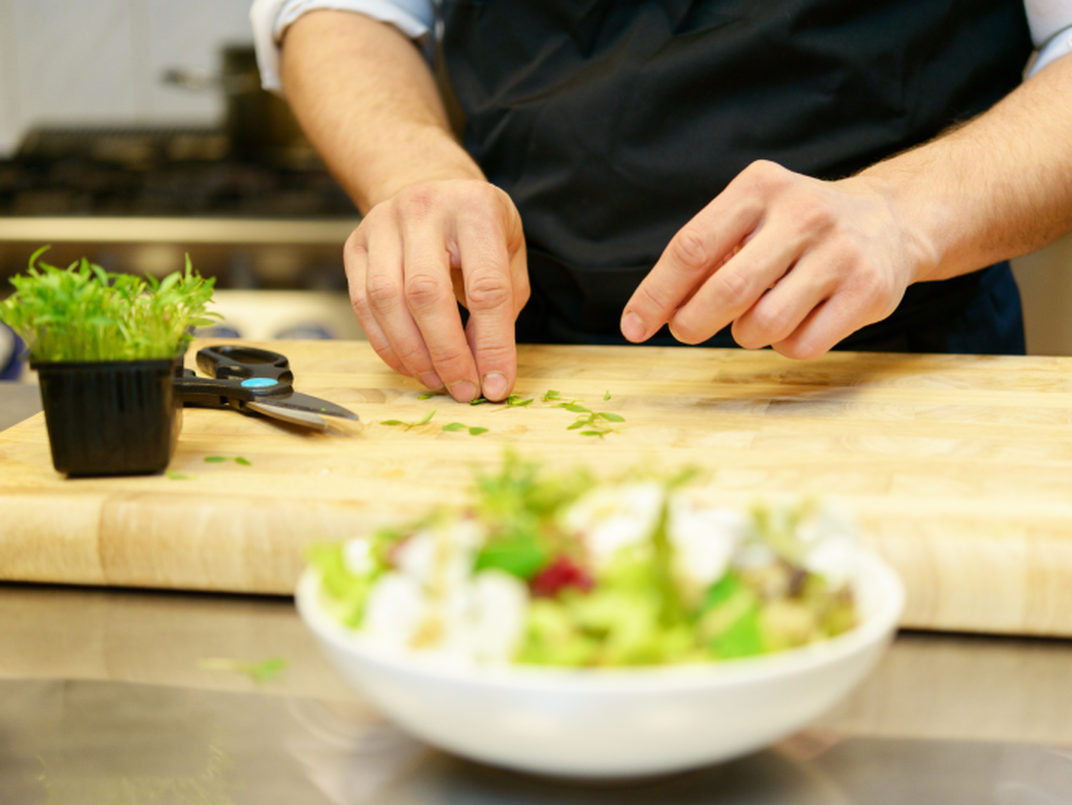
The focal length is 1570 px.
I'd like the real length of the salad in bowl at (602,622), please.
21.0 centimetres.
How big is the microgreen sprout at (247,668) along its longest side?
3.8 centimetres.
I want to know how far the salad in bowl at (602,622) is from the camera.
54.6 centimetres.
which is deeper the kitchen scissors at (253,387) or the microgreen sprout at (247,668)
The kitchen scissors.
Compute the depth of the black plastic pot at (111,415) in camera coordinates.
83.5 centimetres.
What is the true 3D distance from the kitchen scissors at (253,387) to the microgreen sprout at (247,668)?
30.4 centimetres.
